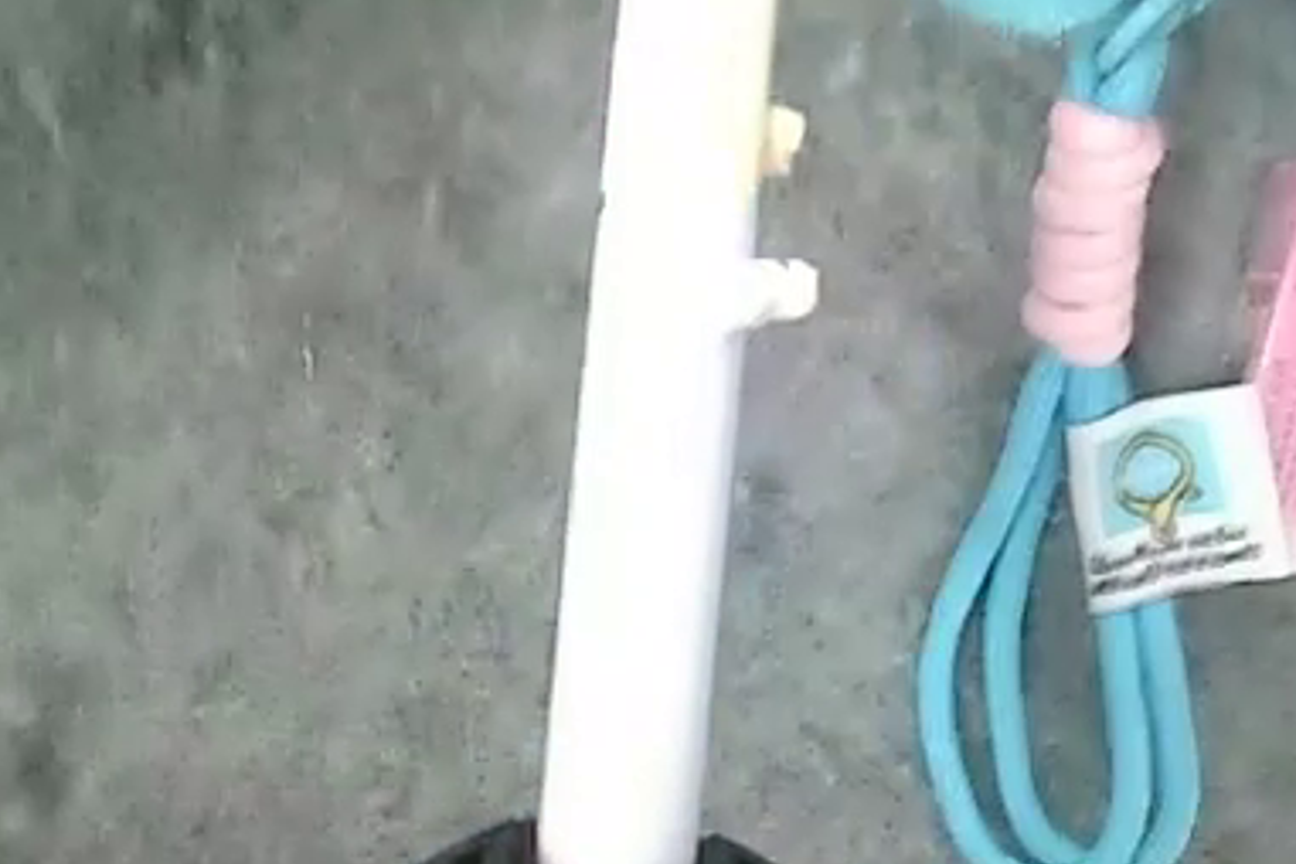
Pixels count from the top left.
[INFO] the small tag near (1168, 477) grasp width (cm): 2.9
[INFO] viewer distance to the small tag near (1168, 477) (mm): 222
